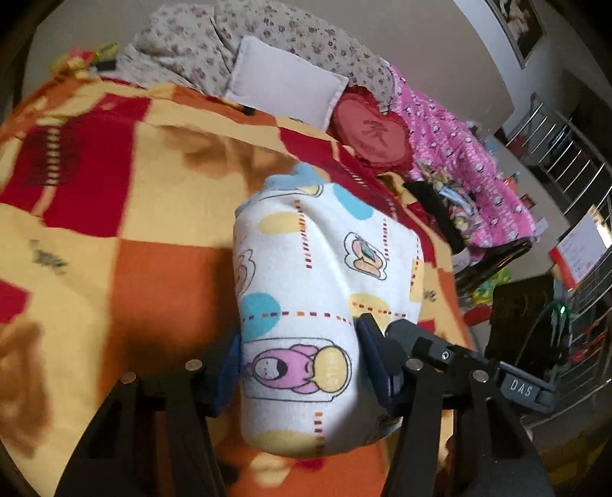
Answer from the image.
<question>Please tell me the depth of point (246, 333) as seen from the camera. Roughly is fine.</question>
<answer>0.10 m.</answer>
<question>I'd like to know the distance between point (112, 168) and point (295, 96). Roughly is fine.</question>
<answer>0.64 m.</answer>
<question>nearer the camera? point (147, 246) or point (348, 357)</question>
<answer>Point (348, 357).</answer>
<question>Is point (418, 132) further away from the camera than point (295, 96)? Reply YES or NO.</question>
<answer>YES.</answer>
